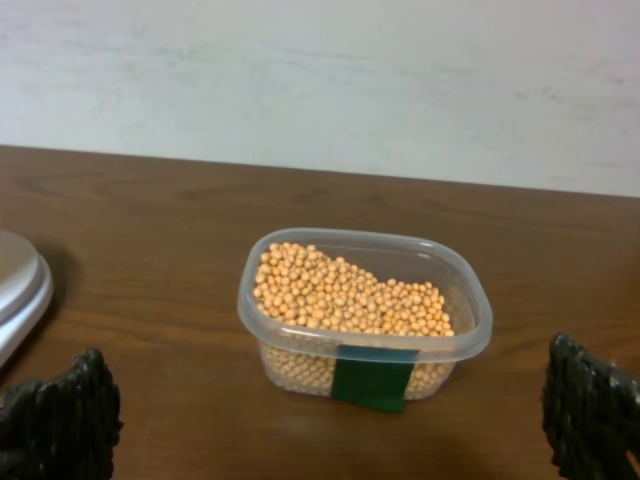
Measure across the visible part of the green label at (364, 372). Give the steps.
True size ≈ 4.6 cm
Endpoints: (336, 367), (407, 382)
Size in the image = √((407 - 336)² + (382 - 367)²) = 73 px
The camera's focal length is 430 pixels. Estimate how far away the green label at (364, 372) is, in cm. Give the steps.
Distance from the camera = focal length × true size / size in the image = 430 × 4.6 / 73 = 27.1 cm
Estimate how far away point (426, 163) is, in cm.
61.9
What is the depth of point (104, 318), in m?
0.335
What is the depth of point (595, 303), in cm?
40.5
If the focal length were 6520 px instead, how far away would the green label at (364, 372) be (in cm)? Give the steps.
Distance from the camera = focal length × true size / size in the image = 6520 × 4.6 / 73 = 410.8 cm
